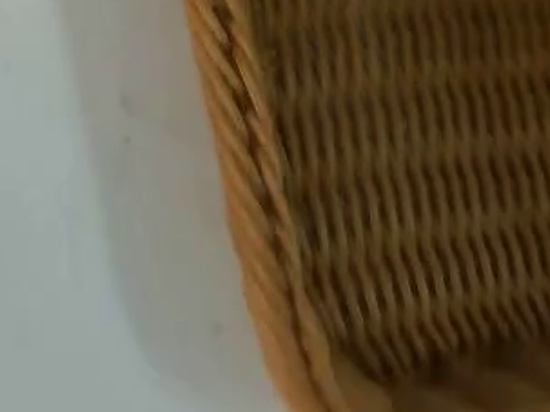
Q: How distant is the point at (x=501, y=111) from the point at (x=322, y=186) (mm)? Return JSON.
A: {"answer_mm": 68}
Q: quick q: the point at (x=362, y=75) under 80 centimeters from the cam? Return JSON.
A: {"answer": true}
